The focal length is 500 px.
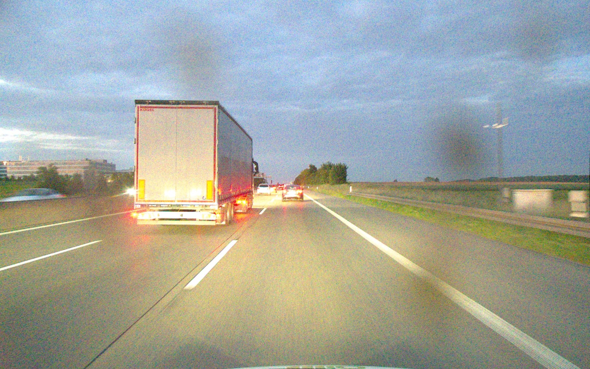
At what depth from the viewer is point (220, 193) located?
15689mm

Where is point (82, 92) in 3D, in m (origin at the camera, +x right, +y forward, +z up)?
(-5.82, 13.26, 2.27)

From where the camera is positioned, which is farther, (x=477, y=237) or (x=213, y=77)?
(x=477, y=237)

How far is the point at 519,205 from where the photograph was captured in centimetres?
1747

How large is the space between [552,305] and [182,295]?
4.97 metres

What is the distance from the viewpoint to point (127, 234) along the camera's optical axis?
15.3 m

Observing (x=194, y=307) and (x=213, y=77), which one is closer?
(x=194, y=307)

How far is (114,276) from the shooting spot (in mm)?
8379

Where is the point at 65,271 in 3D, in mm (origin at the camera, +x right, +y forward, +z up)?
(-4122, 8733, -1516)

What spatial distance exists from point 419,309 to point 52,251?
8.84 metres

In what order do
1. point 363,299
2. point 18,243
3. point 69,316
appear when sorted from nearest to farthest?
point 69,316 < point 363,299 < point 18,243

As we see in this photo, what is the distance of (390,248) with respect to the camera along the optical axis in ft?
39.8

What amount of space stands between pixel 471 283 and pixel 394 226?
1054 centimetres

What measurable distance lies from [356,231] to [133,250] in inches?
296

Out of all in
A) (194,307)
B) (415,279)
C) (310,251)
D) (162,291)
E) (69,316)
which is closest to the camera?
(69,316)

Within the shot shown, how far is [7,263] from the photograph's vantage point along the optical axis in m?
9.77

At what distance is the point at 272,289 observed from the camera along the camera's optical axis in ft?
24.3

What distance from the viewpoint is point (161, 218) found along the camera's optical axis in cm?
1395

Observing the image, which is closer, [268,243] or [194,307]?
[194,307]

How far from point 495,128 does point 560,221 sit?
38.1ft

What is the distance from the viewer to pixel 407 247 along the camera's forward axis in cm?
1246

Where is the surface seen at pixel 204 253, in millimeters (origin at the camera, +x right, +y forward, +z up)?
(-2140, 11173, -1554)

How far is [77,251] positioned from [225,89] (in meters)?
5.61
